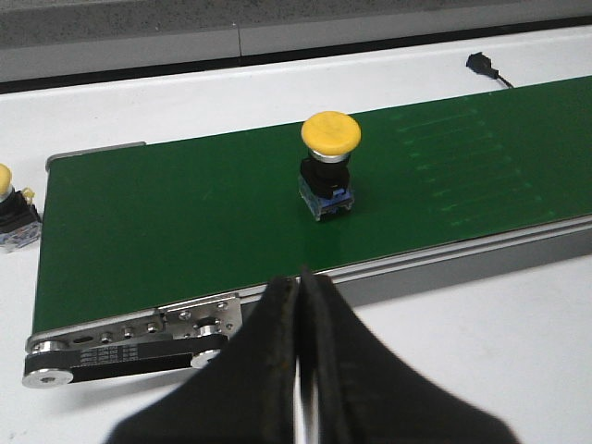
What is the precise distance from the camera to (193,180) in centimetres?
36.1

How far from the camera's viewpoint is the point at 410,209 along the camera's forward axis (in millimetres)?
347

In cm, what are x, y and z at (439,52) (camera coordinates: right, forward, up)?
(18.6, 59.4, 19.4)

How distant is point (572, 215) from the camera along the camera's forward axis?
347 millimetres

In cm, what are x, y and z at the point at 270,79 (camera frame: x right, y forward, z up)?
(-3.2, 55.4, 14.9)

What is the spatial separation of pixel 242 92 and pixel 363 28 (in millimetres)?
177

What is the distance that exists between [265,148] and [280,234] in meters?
0.088

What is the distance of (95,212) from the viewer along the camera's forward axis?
0.340 m

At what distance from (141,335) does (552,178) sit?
334 mm

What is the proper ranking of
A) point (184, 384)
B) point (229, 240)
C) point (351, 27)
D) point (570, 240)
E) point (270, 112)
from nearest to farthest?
point (184, 384), point (229, 240), point (570, 240), point (270, 112), point (351, 27)

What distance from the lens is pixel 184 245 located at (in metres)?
0.324

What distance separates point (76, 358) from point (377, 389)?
26.3 cm

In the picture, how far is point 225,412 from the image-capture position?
2.41 inches

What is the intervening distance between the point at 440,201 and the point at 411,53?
308 mm

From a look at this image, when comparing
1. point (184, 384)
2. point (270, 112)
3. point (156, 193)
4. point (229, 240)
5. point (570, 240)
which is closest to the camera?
point (184, 384)

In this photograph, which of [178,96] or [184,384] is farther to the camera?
[178,96]

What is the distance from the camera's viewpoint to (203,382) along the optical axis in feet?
0.228

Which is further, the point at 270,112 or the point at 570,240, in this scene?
the point at 270,112

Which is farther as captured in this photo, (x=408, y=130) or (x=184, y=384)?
(x=408, y=130)

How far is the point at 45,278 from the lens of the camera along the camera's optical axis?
305mm

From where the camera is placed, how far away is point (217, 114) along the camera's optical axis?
20.22 inches

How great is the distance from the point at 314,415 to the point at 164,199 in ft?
0.911

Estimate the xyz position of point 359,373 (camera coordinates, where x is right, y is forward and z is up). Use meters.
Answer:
(0.010, 0.072, -0.027)
